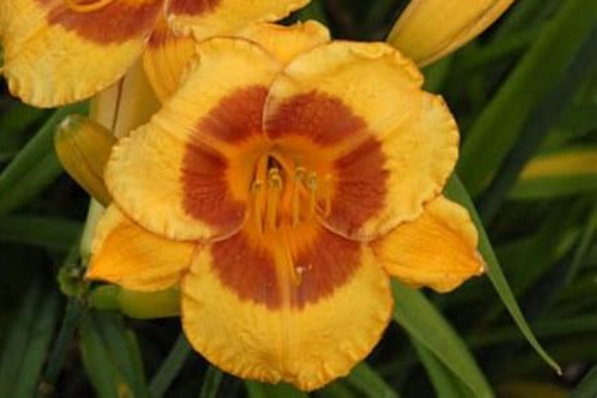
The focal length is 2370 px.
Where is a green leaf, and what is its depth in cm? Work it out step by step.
Pixel: (496, 268)
Edges: (450, 178), (556, 371)
Size in the image = √((556 - 450)² + (371 - 178)²) = 220 px
True size ≈ 5.4 cm
Depth = focal length · true size / size in the image = 2370 · 5.4 / 220 = 58.2 cm
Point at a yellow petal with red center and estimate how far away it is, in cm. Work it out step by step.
Pixel: (285, 309)
Edges: (182, 309), (390, 311)
Size in the image = √((390 - 182)² + (311 - 309)²) = 208 px
True size ≈ 4.7 cm
Depth = focal length · true size / size in the image = 2370 · 4.7 / 208 = 53.6 cm
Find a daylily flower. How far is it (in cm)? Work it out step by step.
Pixel: (288, 202)
Edges: (91, 278), (452, 117)
Size in the image = √((452 - 91)² + (278 - 117)²) = 395 px
True size ≈ 8.8 cm
Depth = focal length · true size / size in the image = 2370 · 8.8 / 395 = 52.8 cm
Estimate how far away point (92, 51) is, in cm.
54.8
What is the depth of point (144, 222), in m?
0.520
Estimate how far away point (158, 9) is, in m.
0.550
